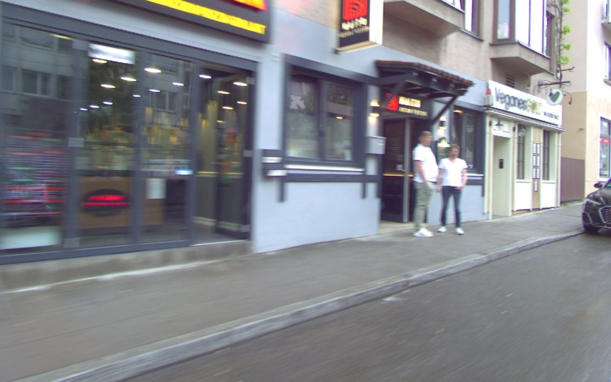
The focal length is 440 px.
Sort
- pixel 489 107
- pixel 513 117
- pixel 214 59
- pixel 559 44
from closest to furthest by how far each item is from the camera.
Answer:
pixel 214 59 → pixel 489 107 → pixel 513 117 → pixel 559 44

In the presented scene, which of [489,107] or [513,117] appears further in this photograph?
[513,117]

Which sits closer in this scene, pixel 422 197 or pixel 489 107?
pixel 422 197

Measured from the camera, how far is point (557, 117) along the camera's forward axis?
14550 mm

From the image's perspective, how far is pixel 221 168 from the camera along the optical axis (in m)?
7.52

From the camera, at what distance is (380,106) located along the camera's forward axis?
8169mm

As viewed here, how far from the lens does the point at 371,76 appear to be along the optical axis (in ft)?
26.0

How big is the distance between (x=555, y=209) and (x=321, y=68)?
1017cm

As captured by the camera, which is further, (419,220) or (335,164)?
(419,220)

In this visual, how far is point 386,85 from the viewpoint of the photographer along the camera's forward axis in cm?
825

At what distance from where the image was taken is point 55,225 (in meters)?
4.61

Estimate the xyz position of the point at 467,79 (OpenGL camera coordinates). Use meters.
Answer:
(3.74, 2.51, -10.46)

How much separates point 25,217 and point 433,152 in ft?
21.9

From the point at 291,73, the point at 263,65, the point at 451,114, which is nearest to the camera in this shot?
the point at 263,65

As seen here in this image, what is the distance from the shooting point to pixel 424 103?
9303mm

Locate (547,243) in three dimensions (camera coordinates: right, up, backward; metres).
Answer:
(4.43, -0.91, -8.61)

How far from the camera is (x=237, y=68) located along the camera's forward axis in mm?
6571

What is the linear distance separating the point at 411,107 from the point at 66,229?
6.62 metres

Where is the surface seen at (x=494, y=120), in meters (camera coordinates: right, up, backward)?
(4.67, 1.70, -11.34)

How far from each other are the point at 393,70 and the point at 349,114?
1255mm

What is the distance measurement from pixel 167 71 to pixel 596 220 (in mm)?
9296

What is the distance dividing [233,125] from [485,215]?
711cm

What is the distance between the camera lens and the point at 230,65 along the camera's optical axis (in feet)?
20.9
